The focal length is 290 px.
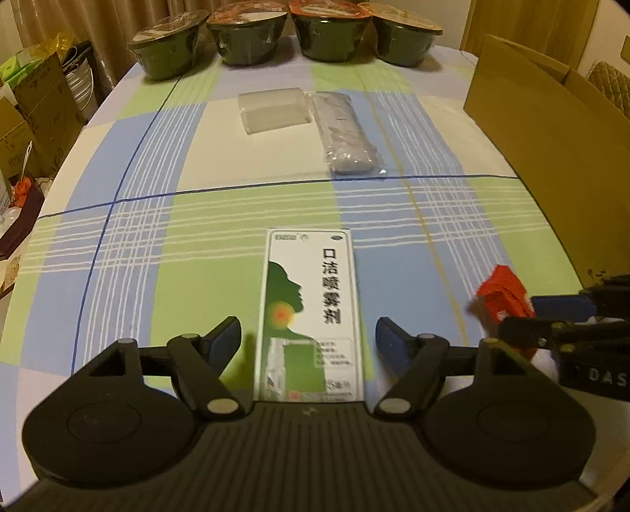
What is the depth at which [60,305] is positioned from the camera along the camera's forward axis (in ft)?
0.602

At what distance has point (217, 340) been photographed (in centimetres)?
11.4

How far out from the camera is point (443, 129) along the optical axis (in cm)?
31.8

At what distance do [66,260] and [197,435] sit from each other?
262 mm

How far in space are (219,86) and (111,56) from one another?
126.1cm

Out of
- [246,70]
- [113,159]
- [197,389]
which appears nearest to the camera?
[197,389]

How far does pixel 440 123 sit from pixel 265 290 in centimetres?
30.9

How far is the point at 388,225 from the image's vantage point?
9.22 inches

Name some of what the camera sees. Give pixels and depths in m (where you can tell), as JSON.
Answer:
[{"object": "clear plastic case", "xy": [272, 108]}, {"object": "packet", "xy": [502, 294], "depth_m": 0.157}, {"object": "clear wrapper", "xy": [347, 133]}]

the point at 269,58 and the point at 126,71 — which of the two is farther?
the point at 126,71

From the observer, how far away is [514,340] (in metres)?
0.144

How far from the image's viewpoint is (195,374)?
0.074 m

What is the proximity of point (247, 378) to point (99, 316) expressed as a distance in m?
0.129

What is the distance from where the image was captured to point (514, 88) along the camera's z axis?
23.9cm

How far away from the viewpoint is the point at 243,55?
37.6cm

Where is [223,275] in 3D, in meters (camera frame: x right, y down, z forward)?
(-0.063, 0.018, 0.206)

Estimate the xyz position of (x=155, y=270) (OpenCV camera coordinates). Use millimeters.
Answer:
(-120, 15, 206)

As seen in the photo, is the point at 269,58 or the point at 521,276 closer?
the point at 521,276
